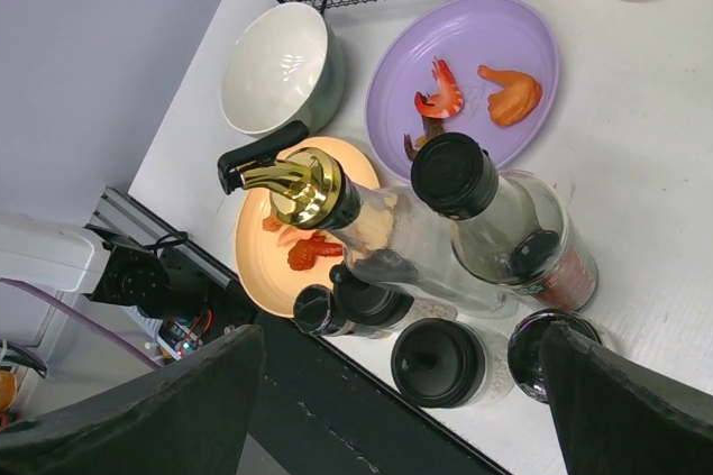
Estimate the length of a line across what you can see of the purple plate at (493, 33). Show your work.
Real size ≈ 19.4 cm
Edges: (367, 99), (558, 72)
Apparent size = √((558 - 367)² + (99 - 72)²) = 193 px
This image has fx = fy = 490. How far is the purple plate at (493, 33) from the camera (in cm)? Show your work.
Distance = focal length × real size / apparent size = 490 × 19.4 / 193 = 49.3 cm
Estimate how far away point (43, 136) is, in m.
0.67
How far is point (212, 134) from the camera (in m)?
0.66
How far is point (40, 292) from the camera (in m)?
0.46
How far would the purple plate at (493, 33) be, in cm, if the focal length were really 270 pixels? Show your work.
Distance = focal length × real size / apparent size = 270 × 19.4 / 193 = 27.1 cm
